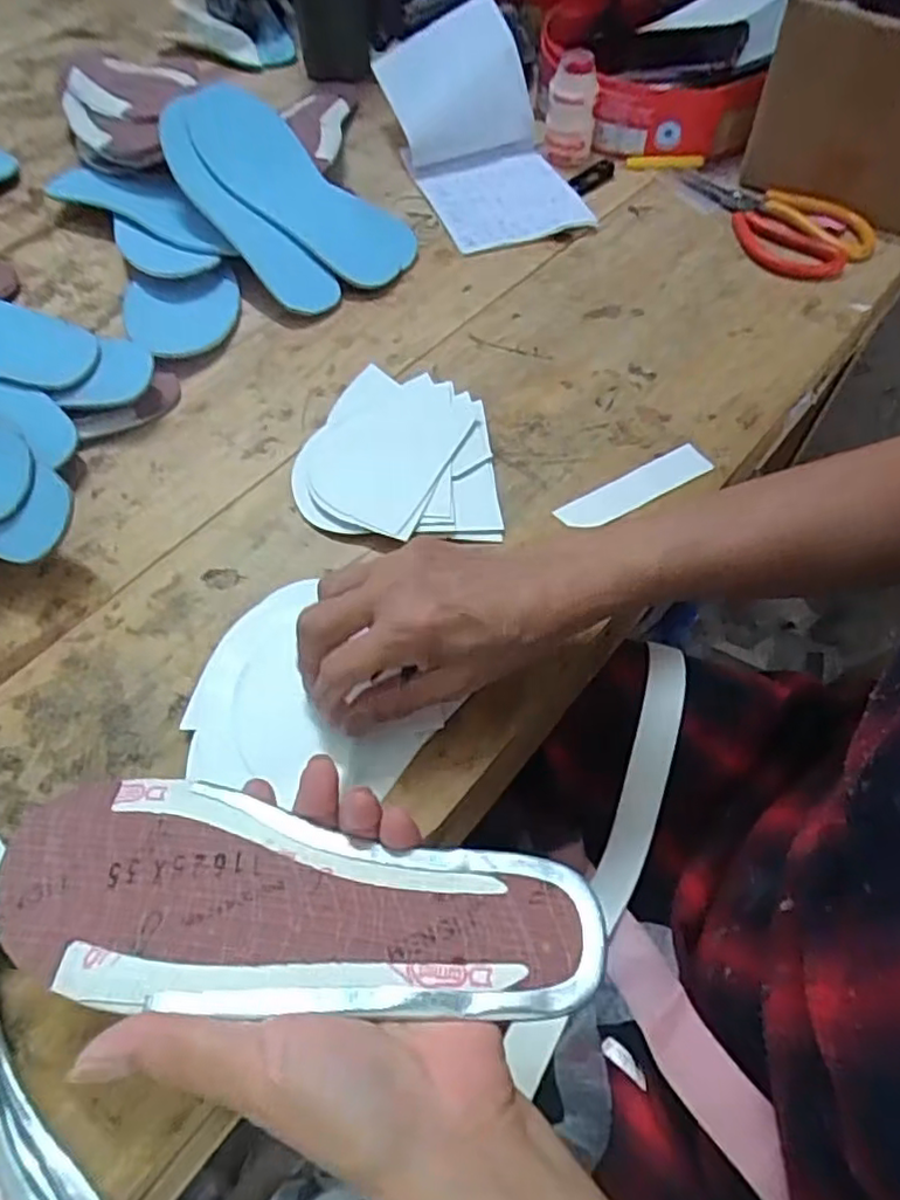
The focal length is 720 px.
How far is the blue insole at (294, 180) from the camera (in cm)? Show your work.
Edge pixels: (185, 97), (396, 279)
Real size ≈ 23.2 cm
Size in pixels = √((396 − 185)² + (279 − 97)²) = 279 px
Distance from the camera = focal length × real size / size in pixels = 720 × 23.2 / 279 = 59.9 cm
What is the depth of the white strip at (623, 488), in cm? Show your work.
Edge pixels: (564, 526), (703, 455)
Real size ≈ 10.3 cm
Size in pixels = √((703 − 564)² + (526 − 455)²) = 156 px
Distance from the camera = focal length × real size / size in pixels = 720 × 10.3 / 156 = 47.5 cm
